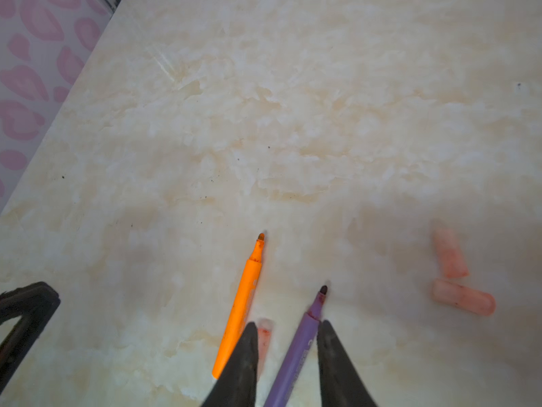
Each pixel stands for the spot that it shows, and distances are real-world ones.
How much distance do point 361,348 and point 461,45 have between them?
0.30m

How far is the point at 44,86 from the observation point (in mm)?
469

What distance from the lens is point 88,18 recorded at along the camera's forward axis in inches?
20.24

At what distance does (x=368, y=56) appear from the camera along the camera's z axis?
0.26m

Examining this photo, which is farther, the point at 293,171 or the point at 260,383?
the point at 293,171

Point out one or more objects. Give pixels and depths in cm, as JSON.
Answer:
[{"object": "purple pen", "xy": [297, 355], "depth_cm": 17.9}]

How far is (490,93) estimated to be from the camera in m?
0.21

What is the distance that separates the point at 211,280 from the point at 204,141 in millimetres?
161

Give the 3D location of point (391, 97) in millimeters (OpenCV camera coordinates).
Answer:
(130, -106, 237)

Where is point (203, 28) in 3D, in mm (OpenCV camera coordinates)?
(-107, -263, 376)

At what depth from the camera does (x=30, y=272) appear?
31.5cm

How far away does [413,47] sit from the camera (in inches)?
9.78

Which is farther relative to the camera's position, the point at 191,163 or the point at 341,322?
the point at 191,163

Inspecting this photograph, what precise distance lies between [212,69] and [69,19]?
38.7cm

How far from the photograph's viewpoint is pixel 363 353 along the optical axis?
17.6 centimetres

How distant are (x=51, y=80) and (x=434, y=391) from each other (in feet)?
2.38

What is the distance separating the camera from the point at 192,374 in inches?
8.36

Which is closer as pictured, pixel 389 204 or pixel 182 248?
pixel 389 204
